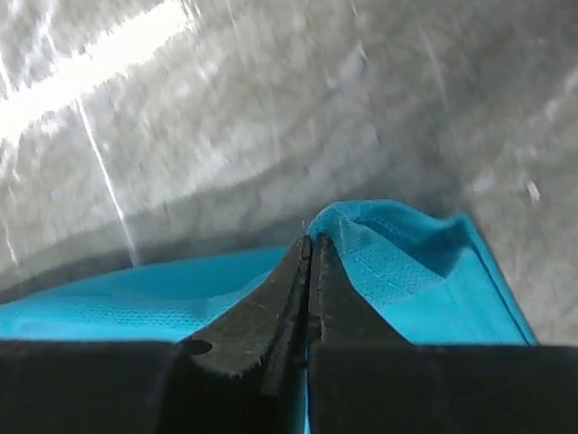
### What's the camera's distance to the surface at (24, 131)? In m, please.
0.189 metres

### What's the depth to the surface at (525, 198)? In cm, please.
19.1 centimetres

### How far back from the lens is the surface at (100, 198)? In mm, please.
199 millimetres

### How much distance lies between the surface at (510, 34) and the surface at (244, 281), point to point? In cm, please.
12.9 centimetres

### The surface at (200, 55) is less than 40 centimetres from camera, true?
yes

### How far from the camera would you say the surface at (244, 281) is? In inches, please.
7.9 inches

